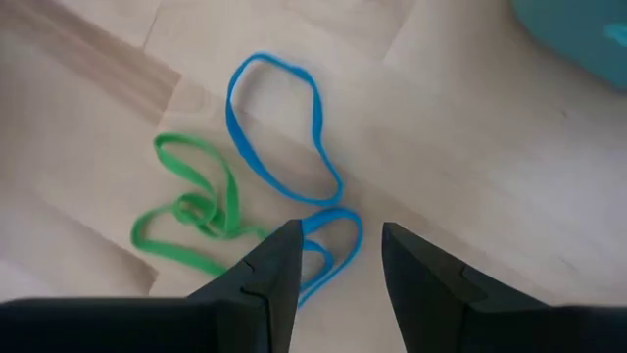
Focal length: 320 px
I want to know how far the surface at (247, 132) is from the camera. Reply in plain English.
Roughly 0.144m.
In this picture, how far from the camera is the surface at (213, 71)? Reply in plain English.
Somewhere near 0.141m.
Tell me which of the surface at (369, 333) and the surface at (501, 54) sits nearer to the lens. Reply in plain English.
The surface at (501, 54), I think.
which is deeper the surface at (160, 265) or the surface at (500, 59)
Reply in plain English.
The surface at (160, 265) is more distant.
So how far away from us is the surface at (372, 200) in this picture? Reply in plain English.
I'd estimate 0.142m.
